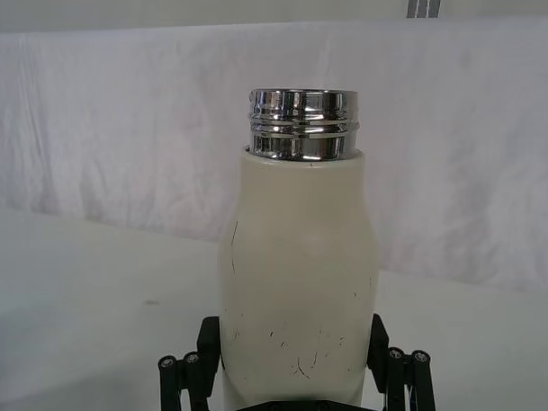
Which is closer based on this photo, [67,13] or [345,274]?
[345,274]

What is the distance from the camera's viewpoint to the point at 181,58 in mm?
531

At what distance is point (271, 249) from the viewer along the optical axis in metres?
0.123

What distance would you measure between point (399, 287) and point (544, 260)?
0.207 m

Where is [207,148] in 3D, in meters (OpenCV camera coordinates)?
(-0.104, -0.089, 0.560)

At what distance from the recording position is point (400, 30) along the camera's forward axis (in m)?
0.434

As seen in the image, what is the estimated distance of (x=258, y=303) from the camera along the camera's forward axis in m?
0.130

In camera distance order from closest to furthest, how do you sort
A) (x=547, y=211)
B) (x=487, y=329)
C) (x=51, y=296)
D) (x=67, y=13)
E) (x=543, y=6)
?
1. (x=487, y=329)
2. (x=51, y=296)
3. (x=547, y=211)
4. (x=543, y=6)
5. (x=67, y=13)

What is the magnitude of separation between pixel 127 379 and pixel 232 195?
1.088 feet

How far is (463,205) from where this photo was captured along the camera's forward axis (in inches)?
18.33

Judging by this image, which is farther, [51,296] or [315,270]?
[51,296]

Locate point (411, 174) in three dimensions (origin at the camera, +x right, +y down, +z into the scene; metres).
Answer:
(0.185, -0.041, 0.475)

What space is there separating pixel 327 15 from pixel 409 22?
0.275m

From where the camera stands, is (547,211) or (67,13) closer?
(547,211)

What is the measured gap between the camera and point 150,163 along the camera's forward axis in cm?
60.3

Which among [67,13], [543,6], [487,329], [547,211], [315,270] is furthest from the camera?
[67,13]

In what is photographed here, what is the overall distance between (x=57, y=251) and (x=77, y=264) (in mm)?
63

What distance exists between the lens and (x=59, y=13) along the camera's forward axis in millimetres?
856

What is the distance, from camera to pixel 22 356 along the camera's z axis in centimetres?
30.6

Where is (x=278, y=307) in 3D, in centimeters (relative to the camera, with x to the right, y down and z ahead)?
(0.2, 3.7, 12.7)

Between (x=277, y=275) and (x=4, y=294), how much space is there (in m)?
0.415

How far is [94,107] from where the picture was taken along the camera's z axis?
60.8 cm

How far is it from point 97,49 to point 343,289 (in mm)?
613
